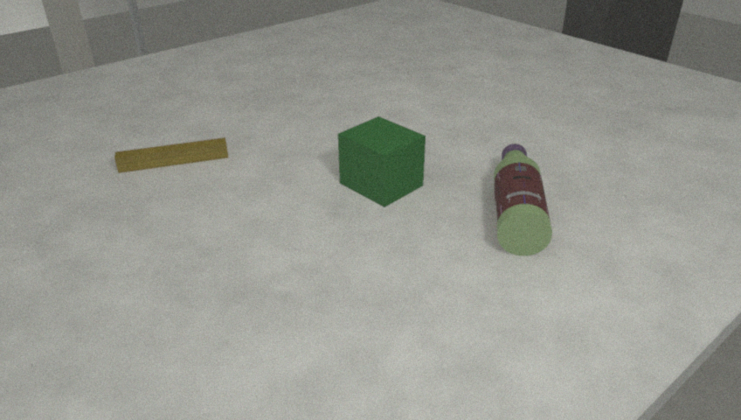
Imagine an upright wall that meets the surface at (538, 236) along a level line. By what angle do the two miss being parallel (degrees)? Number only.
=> 0
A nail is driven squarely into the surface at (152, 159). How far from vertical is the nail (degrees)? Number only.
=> 90
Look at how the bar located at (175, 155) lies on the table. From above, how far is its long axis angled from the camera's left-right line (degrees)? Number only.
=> 16
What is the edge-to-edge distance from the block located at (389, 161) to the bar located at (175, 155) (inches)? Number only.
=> 6.3
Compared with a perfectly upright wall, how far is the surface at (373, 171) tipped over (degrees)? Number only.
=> 0
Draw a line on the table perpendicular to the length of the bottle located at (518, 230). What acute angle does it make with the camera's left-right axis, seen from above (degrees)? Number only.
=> 8
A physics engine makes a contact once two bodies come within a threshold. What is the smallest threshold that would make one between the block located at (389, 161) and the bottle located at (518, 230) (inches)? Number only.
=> 3.2
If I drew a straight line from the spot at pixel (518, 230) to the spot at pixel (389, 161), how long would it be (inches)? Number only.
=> 6.2
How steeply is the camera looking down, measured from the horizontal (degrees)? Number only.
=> 33
